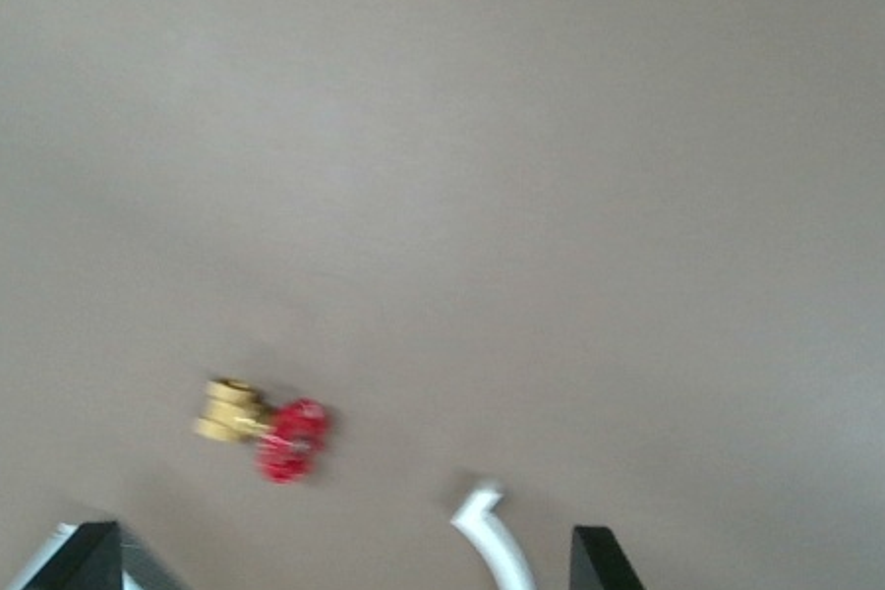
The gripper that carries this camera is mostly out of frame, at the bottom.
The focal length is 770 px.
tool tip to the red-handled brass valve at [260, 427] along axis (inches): 11.4
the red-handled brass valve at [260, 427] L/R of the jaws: left
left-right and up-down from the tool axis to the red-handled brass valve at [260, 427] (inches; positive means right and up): (-2.8, -2.1)
